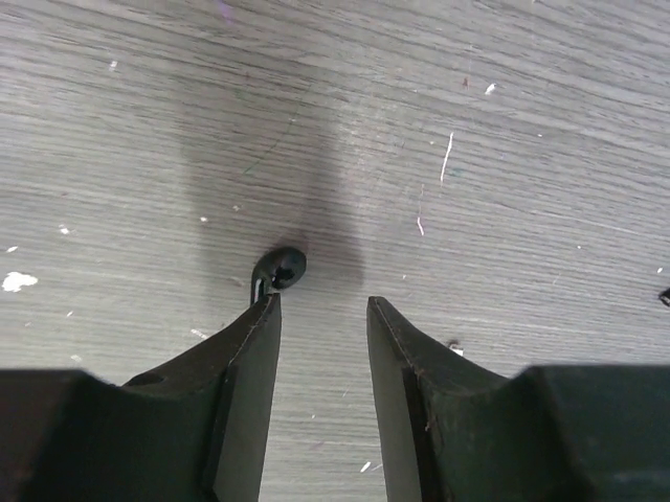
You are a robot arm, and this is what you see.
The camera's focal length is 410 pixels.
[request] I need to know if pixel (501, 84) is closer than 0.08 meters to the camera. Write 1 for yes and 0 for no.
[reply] 0
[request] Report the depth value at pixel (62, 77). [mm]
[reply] Looks like 112 millimeters.
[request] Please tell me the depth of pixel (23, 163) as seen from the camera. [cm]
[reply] 12.1 centimeters from the camera.
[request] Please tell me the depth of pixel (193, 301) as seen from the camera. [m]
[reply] Maybe 0.154 meters.
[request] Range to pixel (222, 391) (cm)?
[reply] Depth: 7.3 centimeters.
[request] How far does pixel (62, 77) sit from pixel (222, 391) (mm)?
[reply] ~99 millimeters
